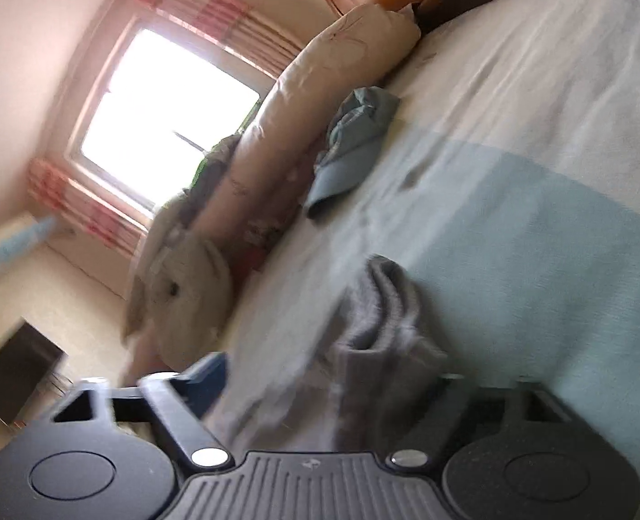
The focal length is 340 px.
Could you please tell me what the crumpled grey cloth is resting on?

The bed

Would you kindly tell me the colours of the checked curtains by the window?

Red and cream

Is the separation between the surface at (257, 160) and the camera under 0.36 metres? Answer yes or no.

no

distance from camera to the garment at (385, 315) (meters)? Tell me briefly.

The distance from the camera to the garment at (385, 315) is 0.136 metres.

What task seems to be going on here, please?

The gripper seems to be handling a piece of grey cloth on a bed.

